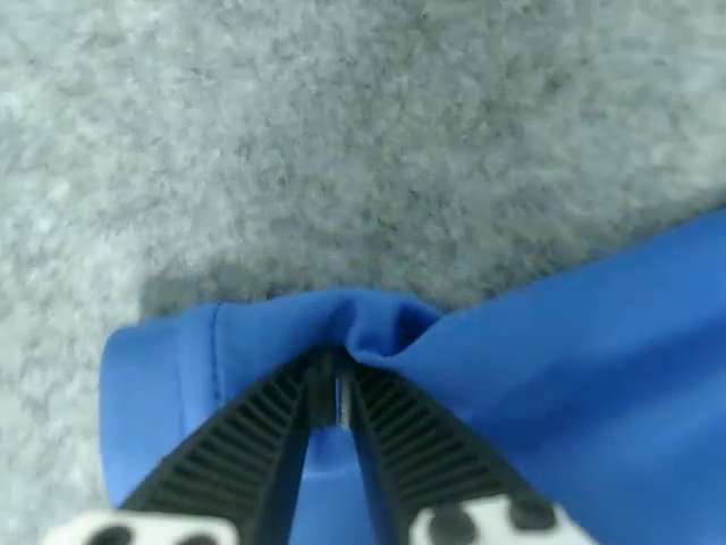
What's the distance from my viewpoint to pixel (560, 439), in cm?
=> 12.0 cm
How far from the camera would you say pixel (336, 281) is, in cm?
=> 12.6 cm
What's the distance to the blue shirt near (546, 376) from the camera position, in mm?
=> 119 mm
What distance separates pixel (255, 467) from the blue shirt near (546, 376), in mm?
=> 69 mm
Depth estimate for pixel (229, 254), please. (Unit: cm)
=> 12.5 cm
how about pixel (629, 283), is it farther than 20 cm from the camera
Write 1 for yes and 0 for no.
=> 0
